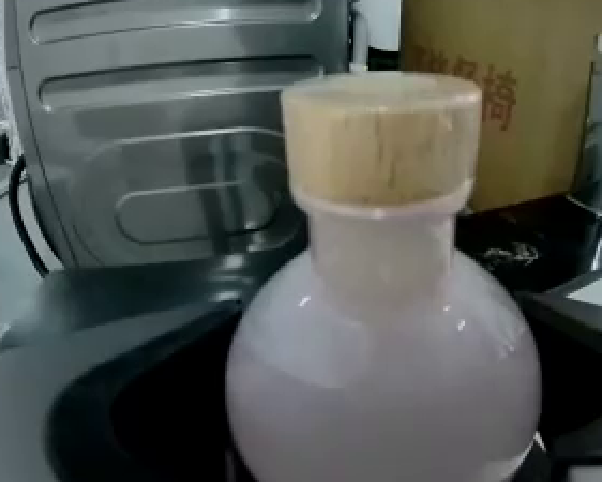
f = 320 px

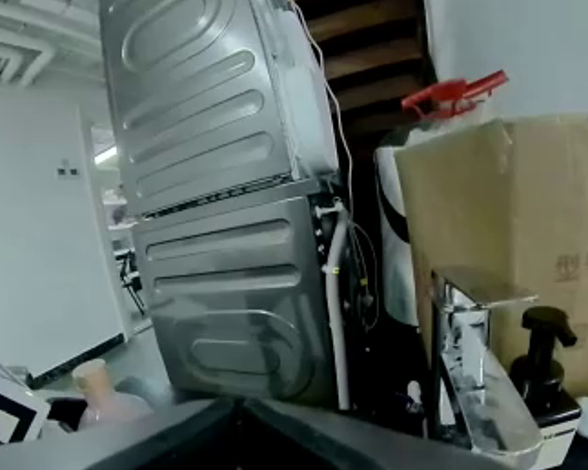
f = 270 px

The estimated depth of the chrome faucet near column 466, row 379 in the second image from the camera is 0.170 meters.
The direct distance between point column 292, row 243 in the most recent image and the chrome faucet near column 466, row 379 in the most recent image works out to 0.414 meters.
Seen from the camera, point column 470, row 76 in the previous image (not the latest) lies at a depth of 0.409 meters.
